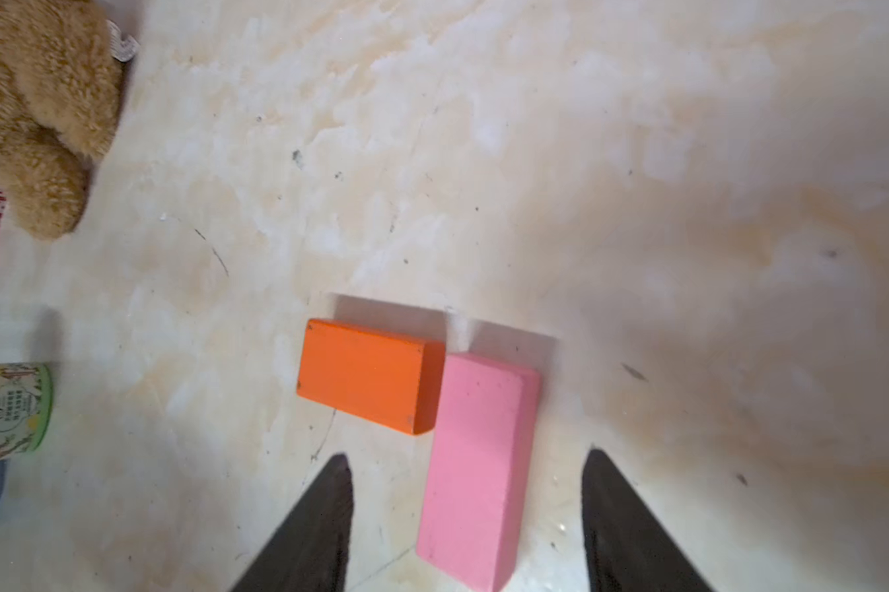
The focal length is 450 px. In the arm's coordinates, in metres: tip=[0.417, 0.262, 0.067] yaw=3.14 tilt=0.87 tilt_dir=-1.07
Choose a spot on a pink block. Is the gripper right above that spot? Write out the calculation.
Pink block: at (485, 416)
Spot straight below the gripper: (545, 447)
Error right in the picture ≈ -0.013 m
Error up in the picture ≈ 0.009 m
Picture right, in the arm's axes = (cos(yaw), sin(yaw)) = (cos(3.14), sin(3.14)) = (-1.000, 0.002)
Picture up, in the arm's axes = (-sin(yaw), cos(yaw)) = (-0.002, -1.000)
Move = error right · picture right + error up · picture up = -0.013 · (-1.000, 0.002) + 0.009 · (-0.002, -1.000) = (0.013, -0.009) m
Target = tip + move = (0.417, 0.262) + (0.013, -0.009) = (0.430, 0.253) m
Distance to move = √(0.013² + (-0.009)²) = 0.016 m
Lined up (within 0.02 m)? 0.016 < 0.02, so yes
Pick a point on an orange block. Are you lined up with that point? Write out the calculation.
Orange block: at (371, 373)
Spot straight below the gripper: (545, 447)
Error right in the picture ≈ -0.059 m
Error up in the picture ≈ 0.020 m
Picture right, in the arm's axes = (cos(yaw), sin(yaw)) = (cos(3.14), sin(3.14)) = (-1.000, 0.002)
Picture up, in the arm's axes = (-sin(yaw), cos(yaw)) = (-0.002, -1.000)
Move = error right · picture right + error up · picture up = -0.059 · (-1.000, 0.002) + 0.020 · (-0.002, -1.000) = (0.059, -0.020) m
Target = tip + move = (0.417, 0.262) + (0.059, -0.020) = (0.476, 0.242) m
Distance to move = √(0.059² + (-0.020)²) = 0.062 m
Lined up (within 0.02 m)? 0.062 ≥ 0.02, so no
